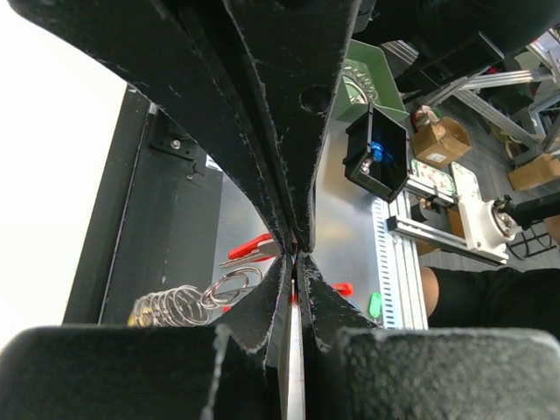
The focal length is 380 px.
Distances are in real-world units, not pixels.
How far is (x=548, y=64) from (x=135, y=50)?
313.4cm

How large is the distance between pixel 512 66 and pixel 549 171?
43.32 inches

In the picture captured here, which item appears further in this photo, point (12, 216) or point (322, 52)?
point (12, 216)

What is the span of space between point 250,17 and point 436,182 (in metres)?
2.739

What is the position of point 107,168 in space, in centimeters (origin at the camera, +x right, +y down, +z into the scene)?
(-23.2, -5.6, 52.2)

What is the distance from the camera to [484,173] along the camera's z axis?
3173 millimetres

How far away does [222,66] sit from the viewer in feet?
0.263

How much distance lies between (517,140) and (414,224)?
345.3 centimetres

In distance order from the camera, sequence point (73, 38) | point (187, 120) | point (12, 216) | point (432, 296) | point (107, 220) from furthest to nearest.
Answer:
1. point (432, 296)
2. point (107, 220)
3. point (12, 216)
4. point (187, 120)
5. point (73, 38)

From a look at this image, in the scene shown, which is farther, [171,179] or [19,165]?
[171,179]

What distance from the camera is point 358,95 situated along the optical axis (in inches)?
35.44

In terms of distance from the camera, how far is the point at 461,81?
2.596m

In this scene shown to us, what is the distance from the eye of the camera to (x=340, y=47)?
0.075m

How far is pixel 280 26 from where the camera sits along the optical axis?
0.228 feet

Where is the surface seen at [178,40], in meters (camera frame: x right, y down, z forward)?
(-0.019, -0.032, 0.073)

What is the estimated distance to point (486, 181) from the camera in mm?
3143

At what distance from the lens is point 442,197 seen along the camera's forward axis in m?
0.927
